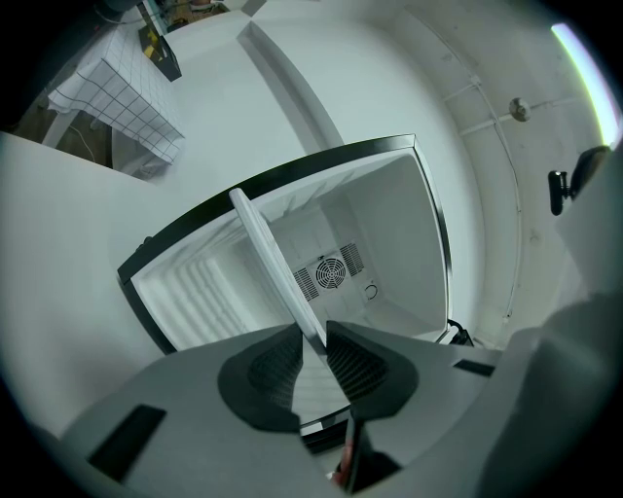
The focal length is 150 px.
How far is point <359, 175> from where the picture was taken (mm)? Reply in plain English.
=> From where the picture was taken, point <359, 175> is about 206 mm away.
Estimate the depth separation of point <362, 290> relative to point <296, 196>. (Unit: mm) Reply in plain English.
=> Relative to point <296, 196>, point <362, 290> is further back by 243 mm.
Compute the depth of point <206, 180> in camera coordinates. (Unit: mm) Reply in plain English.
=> Point <206, 180> is at a depth of 578 mm.
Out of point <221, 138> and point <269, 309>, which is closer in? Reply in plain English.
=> Of point <221, 138> and point <269, 309>, the lower depth value goes to point <269, 309>.
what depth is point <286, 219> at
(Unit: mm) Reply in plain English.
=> The depth of point <286, 219> is 346 mm.
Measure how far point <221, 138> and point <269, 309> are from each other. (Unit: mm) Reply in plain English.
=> The Euclidean distance from point <221, 138> to point <269, 309> measures 819 mm.
